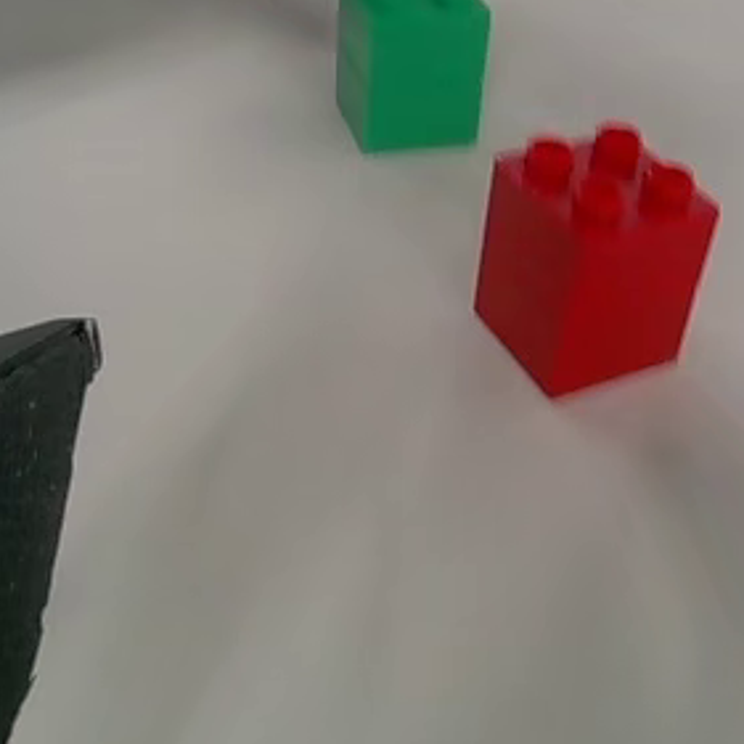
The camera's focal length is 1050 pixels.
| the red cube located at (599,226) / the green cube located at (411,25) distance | 94 mm |
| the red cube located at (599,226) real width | 43 mm |
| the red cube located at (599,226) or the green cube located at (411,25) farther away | the green cube |
